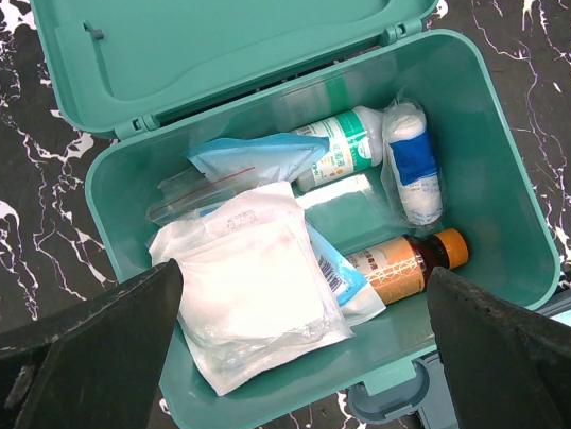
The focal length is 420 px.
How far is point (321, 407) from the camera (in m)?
0.332
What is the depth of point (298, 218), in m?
0.237
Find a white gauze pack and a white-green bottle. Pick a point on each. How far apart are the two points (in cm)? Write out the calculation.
White gauze pack: at (258, 306), depth ~ 23.5 cm
White-green bottle: at (352, 131), depth ~ 29.1 cm
Offset across the image ~ 12.5 cm
Depth offset = 29.1 - 23.5 = 5.6 cm
Distance = sqrt(offset across the image**2 + depth offset**2) = sqrt(12.5**2 + 5.6**2) = 13.7 cm
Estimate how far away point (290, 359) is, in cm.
25.2
